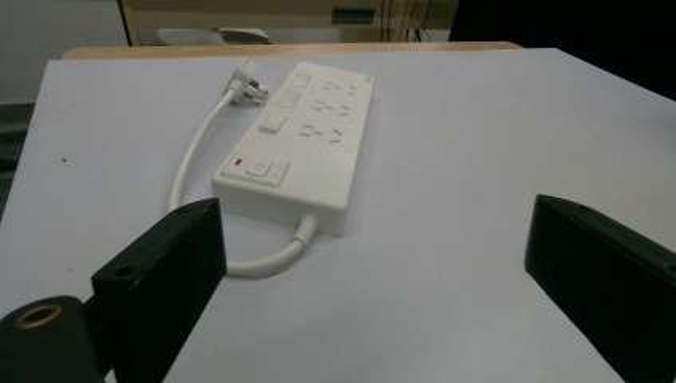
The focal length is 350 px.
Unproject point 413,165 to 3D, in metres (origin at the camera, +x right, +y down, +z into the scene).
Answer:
(0.065, -0.023, 0.300)

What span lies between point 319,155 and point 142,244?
183 mm

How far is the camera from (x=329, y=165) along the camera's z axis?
24.1 centimetres

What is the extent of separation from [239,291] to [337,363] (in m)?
0.063

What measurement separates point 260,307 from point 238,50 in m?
0.423

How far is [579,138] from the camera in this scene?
38.8cm

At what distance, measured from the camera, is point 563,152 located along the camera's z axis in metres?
0.357

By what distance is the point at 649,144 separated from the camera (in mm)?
402

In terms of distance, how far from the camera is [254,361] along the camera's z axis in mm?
159

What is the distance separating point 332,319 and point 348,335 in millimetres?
12

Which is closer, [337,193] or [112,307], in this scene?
[112,307]

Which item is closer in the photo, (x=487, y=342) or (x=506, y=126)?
(x=487, y=342)

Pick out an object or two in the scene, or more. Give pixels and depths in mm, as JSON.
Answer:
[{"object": "rocker switch", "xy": [260, 169], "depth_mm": 220}, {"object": "strip", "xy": [308, 136], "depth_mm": 265}, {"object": "loose plug", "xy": [247, 82], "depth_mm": 320}]

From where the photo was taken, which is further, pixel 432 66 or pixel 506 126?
pixel 432 66

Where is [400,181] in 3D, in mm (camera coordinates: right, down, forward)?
(51, -9, 280)

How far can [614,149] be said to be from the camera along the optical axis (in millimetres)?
380

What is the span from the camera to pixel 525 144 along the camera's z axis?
0.359 m

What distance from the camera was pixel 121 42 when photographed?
4.033 ft
